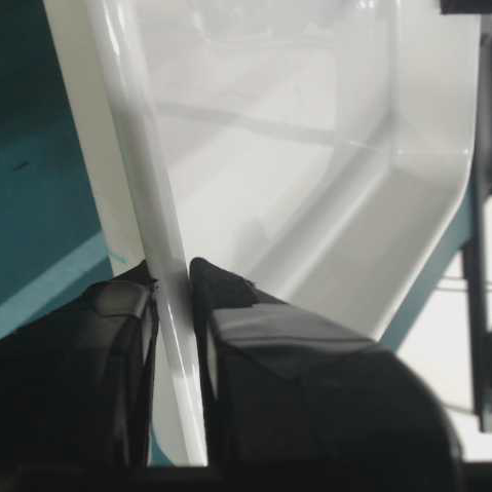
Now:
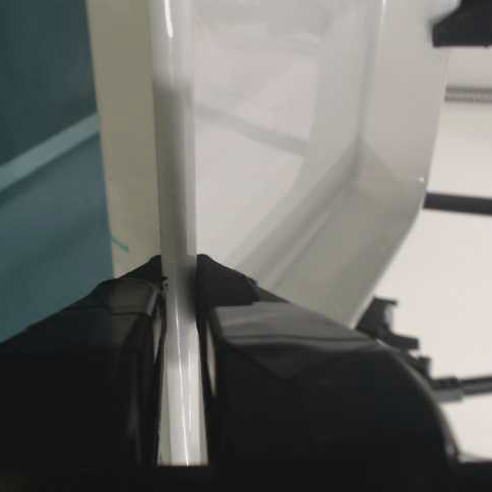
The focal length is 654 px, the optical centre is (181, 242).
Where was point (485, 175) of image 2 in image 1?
out of view
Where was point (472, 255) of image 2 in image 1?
out of view
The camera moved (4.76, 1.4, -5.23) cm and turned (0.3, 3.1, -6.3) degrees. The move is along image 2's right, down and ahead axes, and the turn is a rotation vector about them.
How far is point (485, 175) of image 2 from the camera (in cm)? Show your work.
Match in image 1: out of view, so can't triangulate
Estimated depth ≈ 124.9 cm
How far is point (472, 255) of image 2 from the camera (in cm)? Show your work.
Match in image 1: out of view, so can't triangulate
Estimated depth ≈ 131.9 cm
